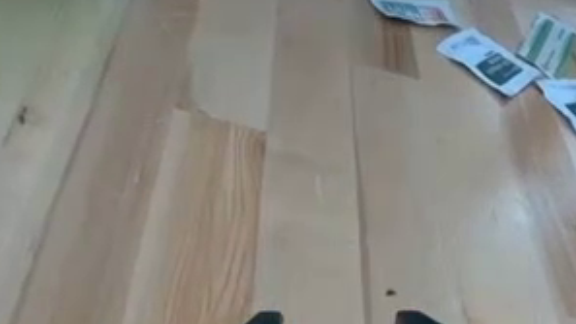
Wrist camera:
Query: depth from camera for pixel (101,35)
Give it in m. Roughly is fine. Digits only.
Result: 0.32
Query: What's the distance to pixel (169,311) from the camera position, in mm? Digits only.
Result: 215
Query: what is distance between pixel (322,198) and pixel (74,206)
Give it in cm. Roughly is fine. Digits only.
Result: 11
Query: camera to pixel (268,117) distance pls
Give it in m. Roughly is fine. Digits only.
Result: 0.31
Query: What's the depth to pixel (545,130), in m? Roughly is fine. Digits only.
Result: 0.38
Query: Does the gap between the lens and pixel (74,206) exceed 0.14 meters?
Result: yes
